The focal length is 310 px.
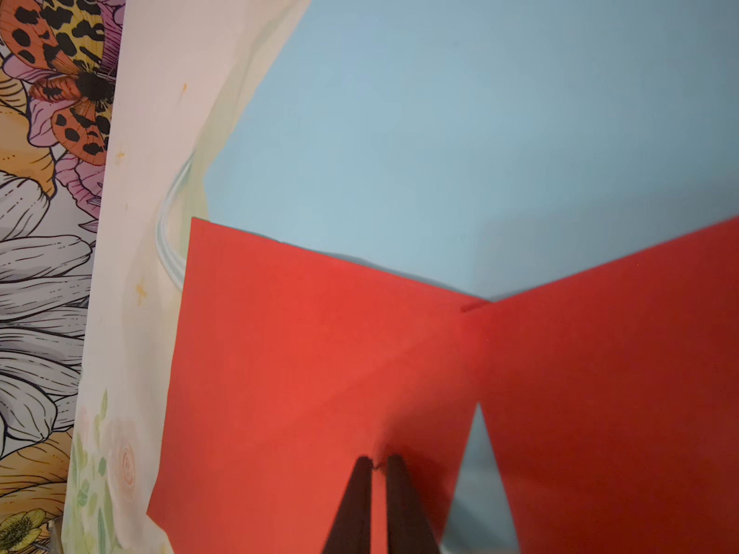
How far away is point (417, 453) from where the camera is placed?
0.307 feet

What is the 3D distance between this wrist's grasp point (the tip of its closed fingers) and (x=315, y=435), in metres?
0.038

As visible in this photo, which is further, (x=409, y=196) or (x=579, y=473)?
(x=409, y=196)

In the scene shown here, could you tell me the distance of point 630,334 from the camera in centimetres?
6.4

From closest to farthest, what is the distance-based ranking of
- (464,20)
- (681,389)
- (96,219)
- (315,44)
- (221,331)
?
(681,389) → (464,20) → (315,44) → (221,331) → (96,219)

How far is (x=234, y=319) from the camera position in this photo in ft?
0.534

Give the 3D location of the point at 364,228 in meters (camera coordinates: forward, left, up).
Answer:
(0.111, 0.002, 0.016)

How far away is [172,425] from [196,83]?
20.6cm

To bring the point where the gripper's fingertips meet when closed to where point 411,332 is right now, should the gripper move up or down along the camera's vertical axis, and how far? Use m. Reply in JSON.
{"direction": "up", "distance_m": 0.038}

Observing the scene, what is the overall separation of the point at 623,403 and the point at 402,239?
0.223 ft

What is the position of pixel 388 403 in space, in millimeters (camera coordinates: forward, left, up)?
(101, -6, -39)

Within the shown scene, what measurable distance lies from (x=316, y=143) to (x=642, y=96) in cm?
10.3

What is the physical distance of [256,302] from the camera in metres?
0.151

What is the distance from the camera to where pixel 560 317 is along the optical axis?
73 mm

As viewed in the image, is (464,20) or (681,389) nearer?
(681,389)

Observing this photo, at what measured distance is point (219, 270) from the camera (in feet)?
0.573

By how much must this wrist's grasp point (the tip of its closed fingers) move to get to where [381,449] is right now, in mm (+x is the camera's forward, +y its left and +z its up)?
(9, -1, 0)

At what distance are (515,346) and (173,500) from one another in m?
0.235

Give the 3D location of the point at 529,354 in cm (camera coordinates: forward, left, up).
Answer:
(7.6, -4.0, -1.8)

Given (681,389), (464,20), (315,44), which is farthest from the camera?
(315,44)

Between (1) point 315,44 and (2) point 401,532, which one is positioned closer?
(2) point 401,532

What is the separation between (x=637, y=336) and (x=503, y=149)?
0.171 ft

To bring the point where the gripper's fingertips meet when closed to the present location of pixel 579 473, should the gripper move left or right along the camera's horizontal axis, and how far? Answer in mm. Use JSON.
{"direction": "right", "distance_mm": 45}

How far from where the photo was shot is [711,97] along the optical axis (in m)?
0.059

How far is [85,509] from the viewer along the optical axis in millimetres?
332

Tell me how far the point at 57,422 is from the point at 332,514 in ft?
1.739

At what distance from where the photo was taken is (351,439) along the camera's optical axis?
0.361 ft
